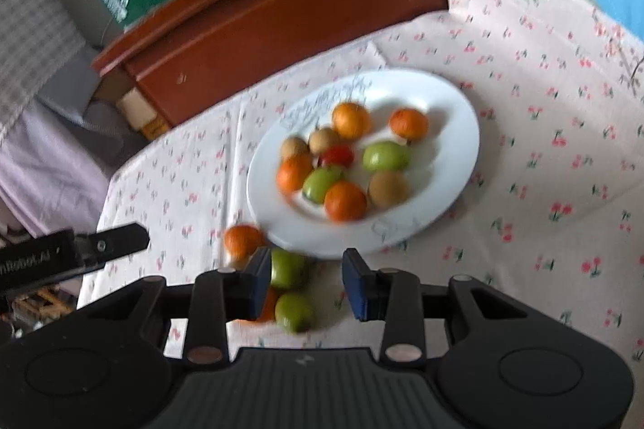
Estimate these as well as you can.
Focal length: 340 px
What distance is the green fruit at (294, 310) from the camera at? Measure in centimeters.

19.9 cm

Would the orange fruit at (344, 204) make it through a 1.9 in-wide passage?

Yes

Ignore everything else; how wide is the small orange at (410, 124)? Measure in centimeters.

3.1 cm

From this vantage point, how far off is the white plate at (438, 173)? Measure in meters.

0.228 m

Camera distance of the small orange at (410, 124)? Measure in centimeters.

24.6 cm

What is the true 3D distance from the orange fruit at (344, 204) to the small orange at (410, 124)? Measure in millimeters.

82 mm

